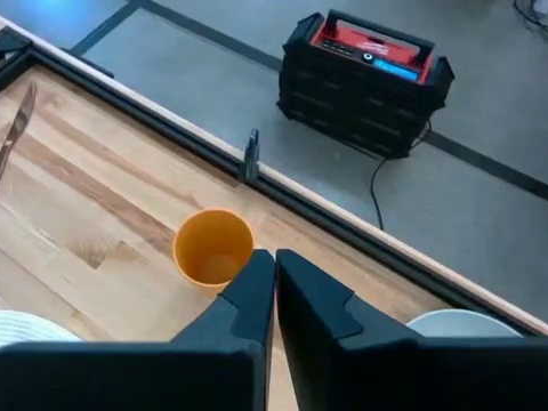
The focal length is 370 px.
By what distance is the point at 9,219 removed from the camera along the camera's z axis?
0.454 metres

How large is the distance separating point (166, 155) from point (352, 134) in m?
1.048

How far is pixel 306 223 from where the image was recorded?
48.0cm

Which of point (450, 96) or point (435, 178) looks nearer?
point (435, 178)

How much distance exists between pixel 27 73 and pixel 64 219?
0.278 meters

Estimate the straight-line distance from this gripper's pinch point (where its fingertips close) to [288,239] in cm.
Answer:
36.1

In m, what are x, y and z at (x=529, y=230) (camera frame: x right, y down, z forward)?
(0.911, 0.087, 1.386)

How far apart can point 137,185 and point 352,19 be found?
0.968 metres

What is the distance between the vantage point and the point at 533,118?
5.329 ft

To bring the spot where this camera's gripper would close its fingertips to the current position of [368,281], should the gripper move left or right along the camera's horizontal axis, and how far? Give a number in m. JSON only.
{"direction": "right", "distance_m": 0.108}

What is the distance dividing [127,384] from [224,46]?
1.838 m

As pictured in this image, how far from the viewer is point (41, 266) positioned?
43.2 cm

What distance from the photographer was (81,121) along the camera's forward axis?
52.7 centimetres

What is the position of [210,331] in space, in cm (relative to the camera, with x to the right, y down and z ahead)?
(-1.0, 2.1, 6.0)

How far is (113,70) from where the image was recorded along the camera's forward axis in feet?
5.221

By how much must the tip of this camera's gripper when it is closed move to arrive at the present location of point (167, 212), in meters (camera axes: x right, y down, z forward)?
(-0.142, -0.008, 0.364)

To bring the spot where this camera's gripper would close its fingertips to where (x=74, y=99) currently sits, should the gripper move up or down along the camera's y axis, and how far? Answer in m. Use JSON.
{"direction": "up", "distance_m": 0.179}

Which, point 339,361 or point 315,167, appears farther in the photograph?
point 315,167

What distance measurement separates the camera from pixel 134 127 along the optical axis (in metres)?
0.528

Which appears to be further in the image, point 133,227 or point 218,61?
point 218,61

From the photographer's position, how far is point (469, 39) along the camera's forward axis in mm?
1822

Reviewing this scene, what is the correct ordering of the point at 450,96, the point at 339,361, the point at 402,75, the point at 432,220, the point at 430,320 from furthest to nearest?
the point at 450,96 → the point at 432,220 → the point at 402,75 → the point at 430,320 → the point at 339,361

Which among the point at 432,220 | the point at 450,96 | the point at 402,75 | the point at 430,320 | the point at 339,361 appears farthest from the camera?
the point at 450,96

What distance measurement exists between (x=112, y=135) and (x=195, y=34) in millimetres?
1398

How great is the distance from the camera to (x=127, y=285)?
429 mm

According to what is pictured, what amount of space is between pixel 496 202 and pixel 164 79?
1.412 metres

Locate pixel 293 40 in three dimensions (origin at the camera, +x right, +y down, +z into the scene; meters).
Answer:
(0.063, -0.536, 1.206)
